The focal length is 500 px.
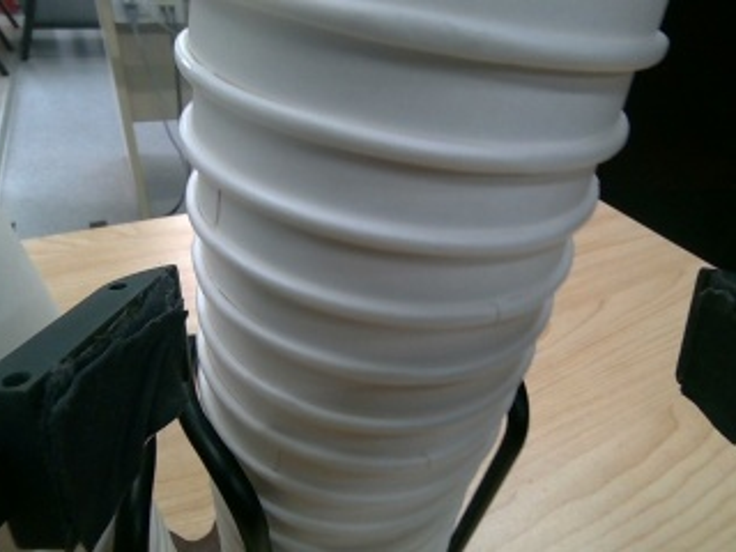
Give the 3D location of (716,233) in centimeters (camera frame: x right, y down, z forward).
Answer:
(75.7, -9.2, 105.5)

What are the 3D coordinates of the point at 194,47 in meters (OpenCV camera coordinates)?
(-0.024, -0.032, 0.069)

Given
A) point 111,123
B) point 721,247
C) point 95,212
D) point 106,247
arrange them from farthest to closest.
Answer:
point 111,123, point 95,212, point 721,247, point 106,247

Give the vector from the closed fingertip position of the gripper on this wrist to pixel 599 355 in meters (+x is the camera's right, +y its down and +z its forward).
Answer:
(0.152, 0.054, 0.239)

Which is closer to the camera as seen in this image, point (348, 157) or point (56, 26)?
point (348, 157)

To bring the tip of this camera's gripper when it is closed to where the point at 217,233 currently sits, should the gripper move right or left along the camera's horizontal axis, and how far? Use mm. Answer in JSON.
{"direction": "left", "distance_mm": 40}

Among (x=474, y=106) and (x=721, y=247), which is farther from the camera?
(x=721, y=247)

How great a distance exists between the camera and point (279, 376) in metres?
0.100

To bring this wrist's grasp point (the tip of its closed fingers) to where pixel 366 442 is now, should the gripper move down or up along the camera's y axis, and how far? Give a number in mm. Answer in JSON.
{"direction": "down", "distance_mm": 33}

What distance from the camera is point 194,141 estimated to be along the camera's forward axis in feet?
0.249

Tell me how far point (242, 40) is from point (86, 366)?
4.9cm

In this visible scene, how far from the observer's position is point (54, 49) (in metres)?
3.029

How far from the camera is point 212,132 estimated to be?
0.070 metres

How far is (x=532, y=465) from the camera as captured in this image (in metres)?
0.273

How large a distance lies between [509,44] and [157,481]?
0.857 ft

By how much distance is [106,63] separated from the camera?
2.909 meters

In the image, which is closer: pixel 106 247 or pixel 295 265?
pixel 295 265

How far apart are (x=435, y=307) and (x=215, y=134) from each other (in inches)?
1.73

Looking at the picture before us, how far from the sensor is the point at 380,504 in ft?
0.383

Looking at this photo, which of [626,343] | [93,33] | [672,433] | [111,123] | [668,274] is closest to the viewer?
[672,433]

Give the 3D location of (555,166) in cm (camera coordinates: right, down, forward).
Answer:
(2.9, -1.7, 7.6)

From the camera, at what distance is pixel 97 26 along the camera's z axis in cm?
284.2

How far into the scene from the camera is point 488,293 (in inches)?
3.44

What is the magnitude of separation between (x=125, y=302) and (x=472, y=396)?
0.223 ft

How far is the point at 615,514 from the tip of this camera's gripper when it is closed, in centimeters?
22.0

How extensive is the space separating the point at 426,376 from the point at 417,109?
1.92 inches
